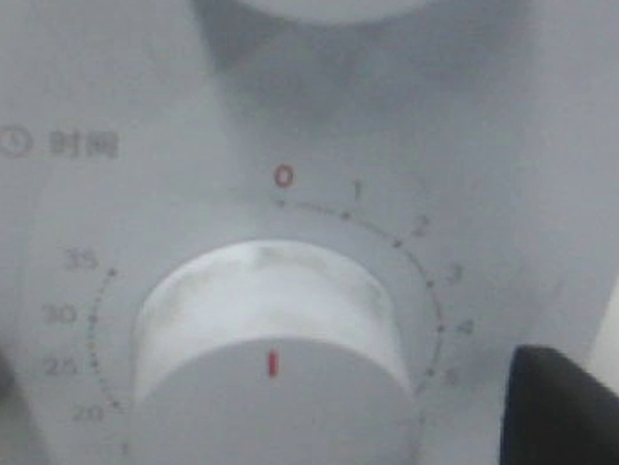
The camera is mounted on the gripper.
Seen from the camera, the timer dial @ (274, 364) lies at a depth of 103 mm.
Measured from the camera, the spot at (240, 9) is 92 mm away.
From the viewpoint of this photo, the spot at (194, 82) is 97 mm away.
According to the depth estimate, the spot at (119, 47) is 94 mm from the camera.
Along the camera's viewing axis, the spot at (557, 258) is 117 mm out.
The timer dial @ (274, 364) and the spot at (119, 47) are 40 mm apart.
